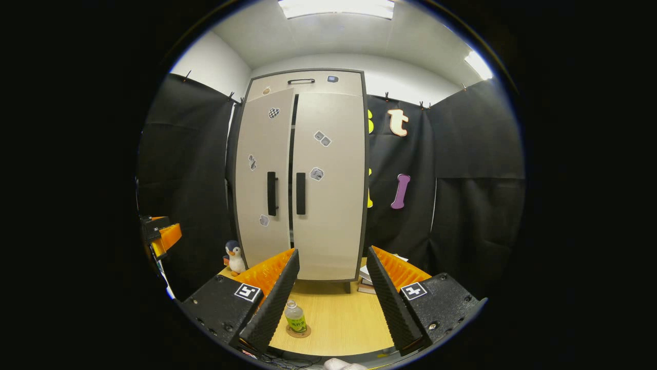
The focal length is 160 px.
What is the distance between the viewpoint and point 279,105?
1.499 ft

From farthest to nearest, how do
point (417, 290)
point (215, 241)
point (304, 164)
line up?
point (215, 241) → point (304, 164) → point (417, 290)

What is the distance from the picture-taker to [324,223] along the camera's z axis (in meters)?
0.519

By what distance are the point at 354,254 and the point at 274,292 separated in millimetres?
514

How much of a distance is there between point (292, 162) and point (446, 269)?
4.402 feet

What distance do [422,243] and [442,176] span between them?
2.137 ft

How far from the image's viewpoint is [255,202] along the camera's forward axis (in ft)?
1.679

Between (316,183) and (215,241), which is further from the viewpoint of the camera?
(215,241)

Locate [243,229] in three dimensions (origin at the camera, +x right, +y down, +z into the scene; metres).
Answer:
(-0.338, 0.145, 0.530)

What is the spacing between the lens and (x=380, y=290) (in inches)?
3.59

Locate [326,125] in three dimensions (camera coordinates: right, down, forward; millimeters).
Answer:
(-9, -274, 472)

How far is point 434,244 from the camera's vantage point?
39.57 inches

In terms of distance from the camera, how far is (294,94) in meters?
0.452

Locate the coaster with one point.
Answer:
(307, 333)

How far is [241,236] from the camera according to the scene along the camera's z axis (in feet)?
1.752

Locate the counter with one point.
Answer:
(339, 318)

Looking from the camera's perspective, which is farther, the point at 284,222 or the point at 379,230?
the point at 379,230

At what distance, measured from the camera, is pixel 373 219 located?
107.9cm

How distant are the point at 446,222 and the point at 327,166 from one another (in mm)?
1049
